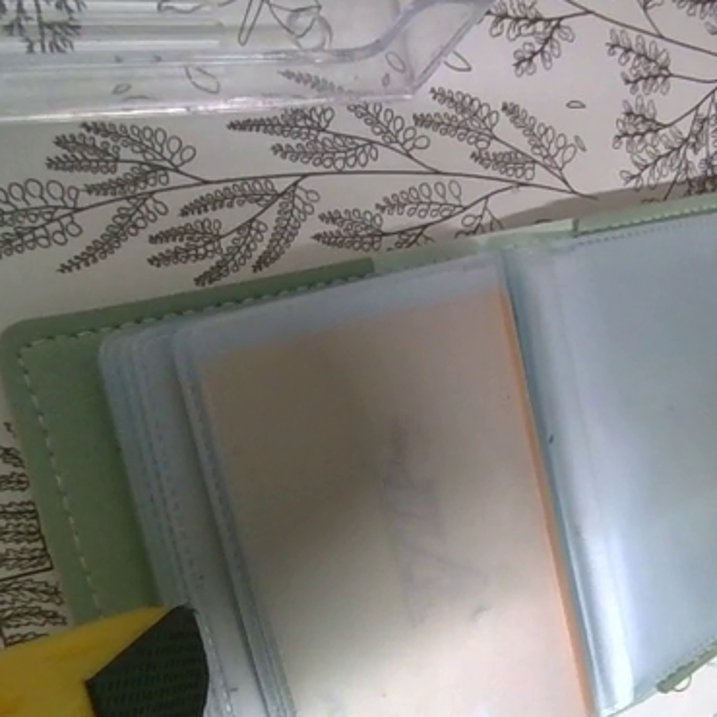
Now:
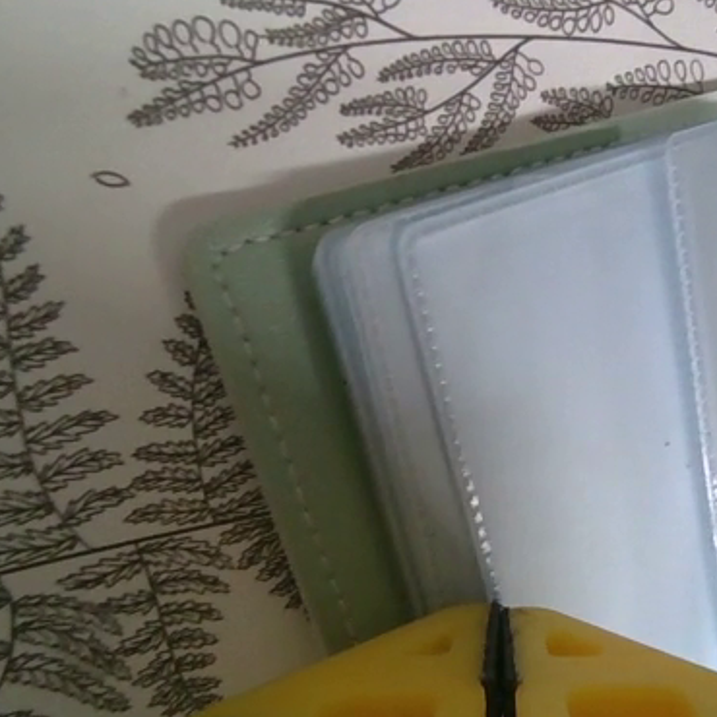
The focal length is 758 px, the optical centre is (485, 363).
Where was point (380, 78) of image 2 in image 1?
[181, 214]
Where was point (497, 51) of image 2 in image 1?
[279, 187]
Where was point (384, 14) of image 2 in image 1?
[182, 166]
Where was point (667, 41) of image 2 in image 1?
[426, 168]
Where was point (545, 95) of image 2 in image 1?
[322, 217]
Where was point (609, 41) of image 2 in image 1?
[375, 172]
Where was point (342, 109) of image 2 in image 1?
[150, 239]
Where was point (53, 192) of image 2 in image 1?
out of view
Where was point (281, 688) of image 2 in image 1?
on the gripper
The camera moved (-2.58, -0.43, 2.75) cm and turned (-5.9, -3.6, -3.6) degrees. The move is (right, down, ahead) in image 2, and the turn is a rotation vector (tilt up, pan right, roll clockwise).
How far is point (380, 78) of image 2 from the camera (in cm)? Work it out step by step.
Same point in image 1: (181, 214)
Lens distortion: small
With the camera's turn undone = (181, 214) rotated by (5.9, 3.6, 3.6) degrees = (240, 118)
Parallax in x = 240 - 380 = -140 px
Pixels from centre = 240 - 485 = -245 px
Depth = (focal length · move right - pixels from centre · move ahead) / parallax = (758 · (-2.58) - (-245) · 2.75) / (-140) = (-1955.64 - (-673.75)) / (-140) = -1281.89 / (-140) = 9.2 cm
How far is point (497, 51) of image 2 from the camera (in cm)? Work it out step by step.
Same point in image 1: (279, 187)
Lens distortion: small
With the camera's turn undone = (279, 187) rotated by (5.9, 3.6, 3.6) degrees = (338, 94)
Parallax in x = 338 - 497 = -159 px
Pixels from centre = 338 - 485 = -147 px
Depth = (focal length · move right - pixels from centre · move ahead) / parallax = (758 · (-2.58) - (-147) · 2.75) / (-159) = (-1955.64 - (-404.25)) / (-159) = -1551.39 / (-159) = 9.8 cm
